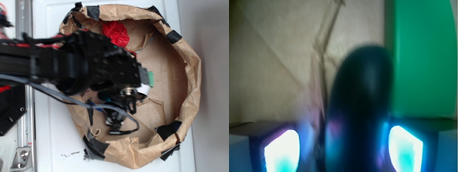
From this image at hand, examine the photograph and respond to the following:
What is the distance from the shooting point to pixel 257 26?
6.3cm

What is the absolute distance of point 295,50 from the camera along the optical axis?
2.43 inches

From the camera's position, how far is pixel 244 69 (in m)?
0.07

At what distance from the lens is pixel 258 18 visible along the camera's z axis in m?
0.06

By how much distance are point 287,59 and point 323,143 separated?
49 mm

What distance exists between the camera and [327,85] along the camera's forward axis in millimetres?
61

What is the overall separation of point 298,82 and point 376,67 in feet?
0.13

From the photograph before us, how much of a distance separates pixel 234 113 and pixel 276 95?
1.29 inches

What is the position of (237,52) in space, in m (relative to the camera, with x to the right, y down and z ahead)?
(-0.060, -0.021, 0.065)

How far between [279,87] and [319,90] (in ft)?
0.07

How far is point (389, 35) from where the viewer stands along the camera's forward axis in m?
0.05

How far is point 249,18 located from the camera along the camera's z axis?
2.49 inches

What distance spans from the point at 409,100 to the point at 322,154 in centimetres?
5.1

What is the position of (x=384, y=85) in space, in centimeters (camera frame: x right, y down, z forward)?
(2.0, -0.1, 5.2)

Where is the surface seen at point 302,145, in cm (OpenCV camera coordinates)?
(-2.0, 3.2, 6.3)

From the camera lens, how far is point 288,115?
0.06m

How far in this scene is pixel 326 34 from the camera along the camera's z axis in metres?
0.06
